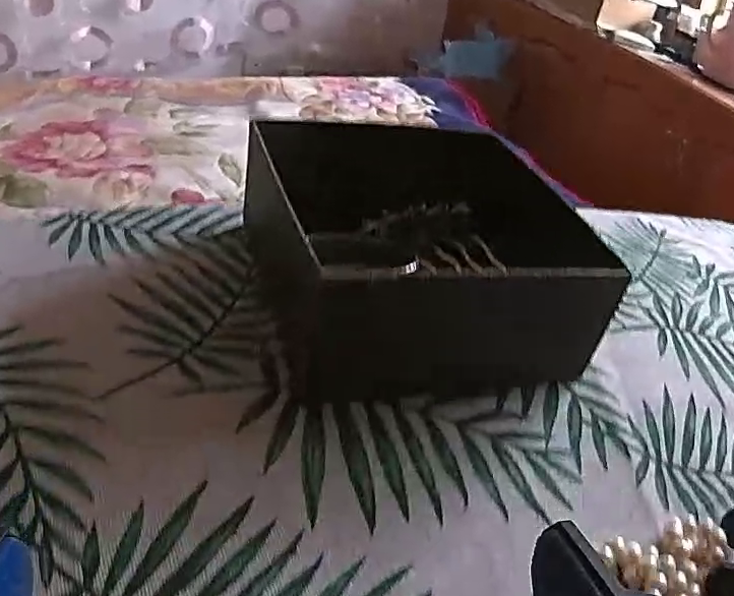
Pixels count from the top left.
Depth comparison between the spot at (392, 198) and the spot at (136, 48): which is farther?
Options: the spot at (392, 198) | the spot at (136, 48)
the spot at (136, 48)
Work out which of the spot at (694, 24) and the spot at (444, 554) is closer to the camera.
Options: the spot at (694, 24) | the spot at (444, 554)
the spot at (444, 554)
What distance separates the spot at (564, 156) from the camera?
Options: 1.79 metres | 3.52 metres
1.79 metres
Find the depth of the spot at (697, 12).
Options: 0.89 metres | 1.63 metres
1.63 metres
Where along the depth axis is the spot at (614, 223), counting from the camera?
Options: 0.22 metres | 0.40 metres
0.40 metres
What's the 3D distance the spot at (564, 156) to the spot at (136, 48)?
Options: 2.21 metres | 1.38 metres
1.38 metres
